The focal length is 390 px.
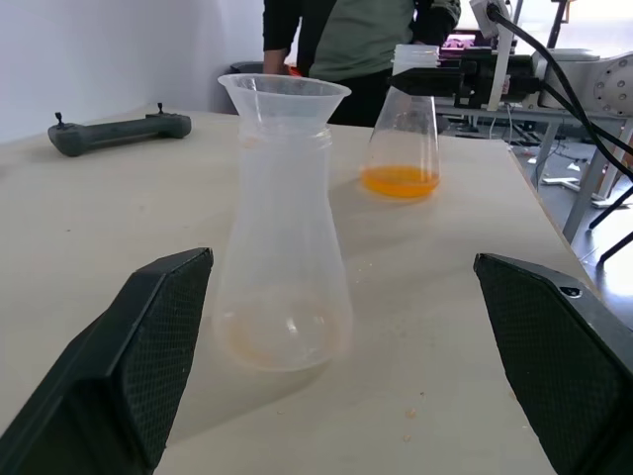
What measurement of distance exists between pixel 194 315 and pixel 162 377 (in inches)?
0.75

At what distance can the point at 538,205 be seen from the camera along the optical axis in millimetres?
461

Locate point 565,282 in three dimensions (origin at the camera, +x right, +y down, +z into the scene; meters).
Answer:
(0.049, 0.008, 0.076)

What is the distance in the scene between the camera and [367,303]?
0.890ft

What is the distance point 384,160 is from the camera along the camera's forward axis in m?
0.434

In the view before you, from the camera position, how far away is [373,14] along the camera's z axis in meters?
0.925

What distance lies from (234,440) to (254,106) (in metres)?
0.146

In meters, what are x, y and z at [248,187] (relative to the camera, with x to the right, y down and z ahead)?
(-0.031, -0.024, 0.178)

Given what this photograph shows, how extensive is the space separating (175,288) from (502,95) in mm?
353

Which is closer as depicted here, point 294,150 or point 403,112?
point 294,150

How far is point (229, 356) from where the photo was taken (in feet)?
0.720

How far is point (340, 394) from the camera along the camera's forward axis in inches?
7.93

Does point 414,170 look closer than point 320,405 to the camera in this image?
No

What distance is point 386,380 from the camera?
211mm

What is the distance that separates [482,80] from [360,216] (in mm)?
167

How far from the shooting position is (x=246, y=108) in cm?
15.8

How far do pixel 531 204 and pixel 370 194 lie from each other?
194mm

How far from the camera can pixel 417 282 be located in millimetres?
299

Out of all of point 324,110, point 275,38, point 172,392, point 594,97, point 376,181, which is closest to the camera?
point 172,392

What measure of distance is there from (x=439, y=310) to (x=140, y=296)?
234mm

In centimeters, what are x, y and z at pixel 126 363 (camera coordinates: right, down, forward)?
(-2.9, 1.8, 5.8)

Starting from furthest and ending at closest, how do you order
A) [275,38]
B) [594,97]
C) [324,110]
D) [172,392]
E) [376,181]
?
[275,38]
[376,181]
[594,97]
[324,110]
[172,392]

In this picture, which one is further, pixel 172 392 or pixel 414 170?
pixel 414 170
